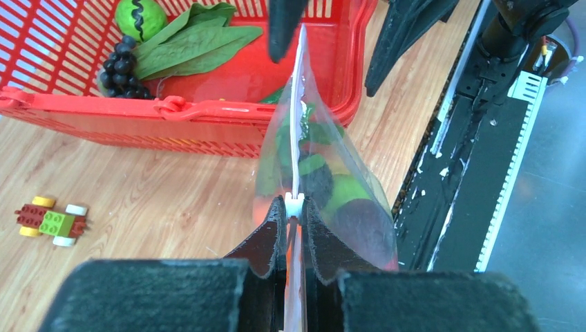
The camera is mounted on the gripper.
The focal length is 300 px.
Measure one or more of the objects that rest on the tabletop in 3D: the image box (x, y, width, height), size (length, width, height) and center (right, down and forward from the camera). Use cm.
1. toy brick car: [15, 196, 73, 51], [10.9, 6.3, 5.0], [-37.6, 8.5, 46.4] cm

